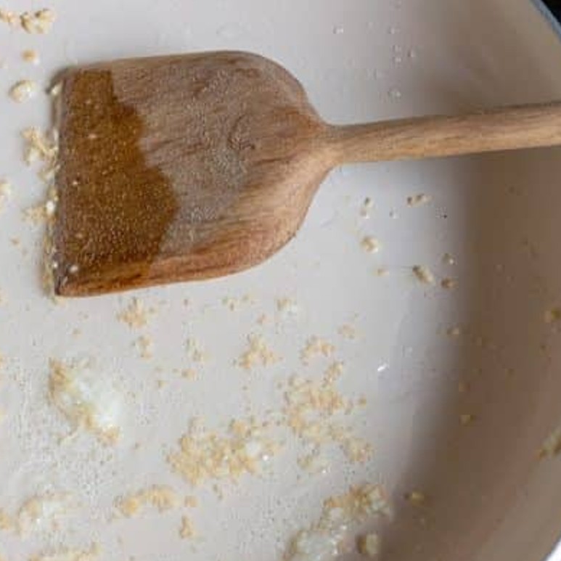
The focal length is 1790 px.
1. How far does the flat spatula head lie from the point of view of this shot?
The flat spatula head appears at a camera distance of 49.7 cm.
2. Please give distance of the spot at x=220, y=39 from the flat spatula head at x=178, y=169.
The actual distance between the spot at x=220, y=39 and the flat spatula head at x=178, y=169 is close to 5.7 cm.
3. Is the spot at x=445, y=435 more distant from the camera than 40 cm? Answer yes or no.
yes
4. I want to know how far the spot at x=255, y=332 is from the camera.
From the viewpoint of this photo, the spot at x=255, y=332 is 50.4 cm away.
